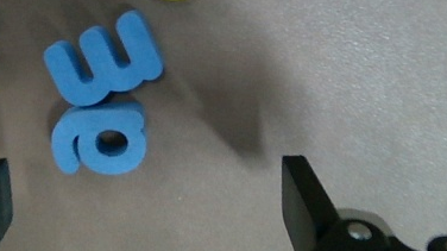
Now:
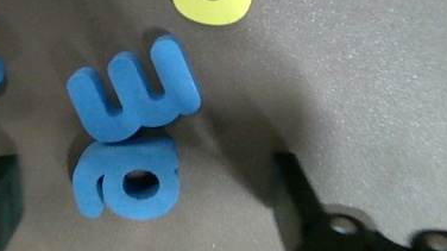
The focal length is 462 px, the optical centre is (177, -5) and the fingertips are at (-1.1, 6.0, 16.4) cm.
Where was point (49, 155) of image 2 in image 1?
[31, 119]
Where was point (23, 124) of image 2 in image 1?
[8, 92]
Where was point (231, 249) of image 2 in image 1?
[195, 202]
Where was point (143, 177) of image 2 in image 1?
[113, 137]
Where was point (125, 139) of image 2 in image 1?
[96, 103]
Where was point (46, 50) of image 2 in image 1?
[26, 25]
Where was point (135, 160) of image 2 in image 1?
[106, 121]
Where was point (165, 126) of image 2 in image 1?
[131, 91]
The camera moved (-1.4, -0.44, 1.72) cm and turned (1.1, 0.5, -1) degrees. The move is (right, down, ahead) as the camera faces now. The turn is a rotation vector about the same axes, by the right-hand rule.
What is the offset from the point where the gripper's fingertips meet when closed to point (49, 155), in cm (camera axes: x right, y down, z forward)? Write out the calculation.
In image 1: (31, 119)
Lens distortion: small
Corrected for the turn = (31, 119) rotated by (-1.1, -0.5, 1) degrees = (24, 126)
Shift in y = 126 - 155 = -29 px
Pixels from centre = 126 - (-5) = 131 px
Depth = (focal length · move down - pixels from centre · move ahead) / shift = (462 · (-0.44) - 131 · 1.72) / (-29) = (-203.28 - 225.32) / (-29) = -428.6 / (-29) = 14.8 cm
Right of the camera = (x - centre x) · depth / focal length = (49 - 177) · 14.8 / 462 = -4.1 cm
Down from the camera = (y - centre y) · depth / focal length = (155 - (-5)) · 14.8 / 462 = 5.1 cm
From the fingertips = (right, down, depth) - fingertips = (-4.1, 5.1, 14.8) - (-1.1, 6.0, 16.4) = (-3.0, -0.9, -1.6) cm
Would the fingertips close on that exact spot? maybe
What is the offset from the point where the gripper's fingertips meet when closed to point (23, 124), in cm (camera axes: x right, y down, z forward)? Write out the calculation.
In image 1: (8, 92)
Lens distortion: small
Corrected for the turn = (8, 92) rotated by (-1.1, -0.5, 1) degrees = (1, 99)
Shift in y = 99 - 124 = -25 px
Pixels from centre = 99 - (-5) = 104 px
Depth = (focal length · move down - pixels from centre · move ahead) / shift = (462 · (-0.44) - 104 · 1.72) / (-25) = (-203.28 - 178.88) / (-25) = -382.16 / (-25) = 15.3 cm
Right of the camera = (x - centre x) · depth / focal length = (23 - 177) · 15.3 / 462 = -5.1 cm
Down from the camera = (y - centre y) · depth / focal length = (124 - (-5)) · 15.3 / 462 = 4.3 cm
From the fingertips = (right, down, depth) - fingertips = (-5.1, 4.3, 15.3) - (-1.1, 6.0, 16.4) = (-4.0, -1.7, -1.1) cm
Would the fingertips close on that exact spot? no
